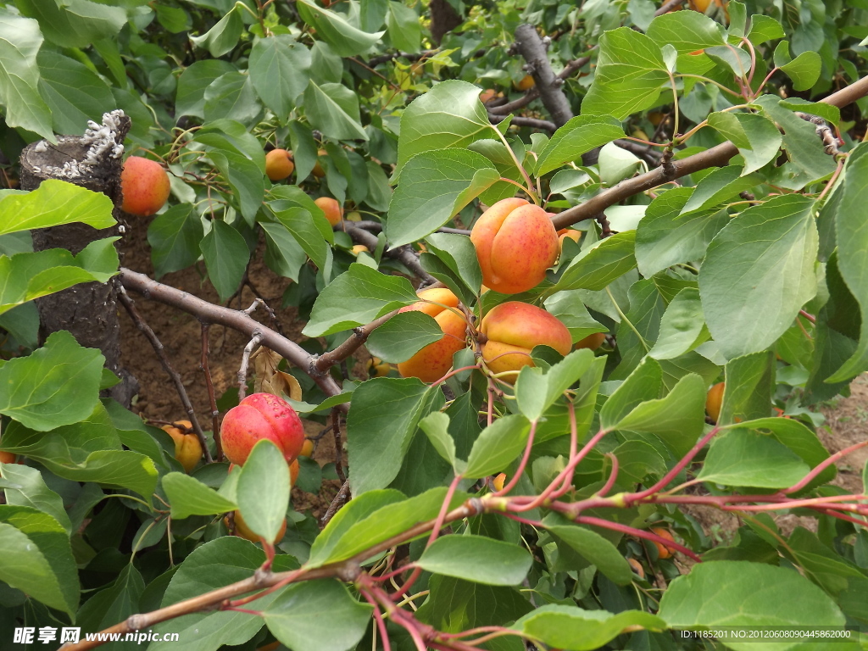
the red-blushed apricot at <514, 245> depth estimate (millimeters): 437
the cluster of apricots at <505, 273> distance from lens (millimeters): 445
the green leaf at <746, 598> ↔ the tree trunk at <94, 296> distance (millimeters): 419
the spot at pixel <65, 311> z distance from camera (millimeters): 555
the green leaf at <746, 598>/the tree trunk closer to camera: green leaf
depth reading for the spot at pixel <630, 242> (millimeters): 442
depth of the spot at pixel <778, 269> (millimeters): 375
